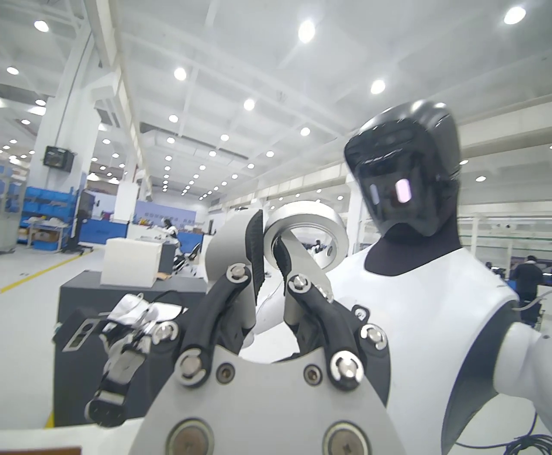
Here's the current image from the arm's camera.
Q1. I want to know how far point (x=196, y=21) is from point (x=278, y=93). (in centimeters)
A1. 223.3 centimeters

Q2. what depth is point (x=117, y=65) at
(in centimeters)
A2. 437.7 centimeters

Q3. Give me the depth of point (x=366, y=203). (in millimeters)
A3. 405 millimeters

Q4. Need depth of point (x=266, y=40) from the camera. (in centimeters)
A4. 385.9 centimeters

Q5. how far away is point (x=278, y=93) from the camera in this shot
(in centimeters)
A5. 505.6 centimeters

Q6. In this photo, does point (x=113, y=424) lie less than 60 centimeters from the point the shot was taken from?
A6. yes

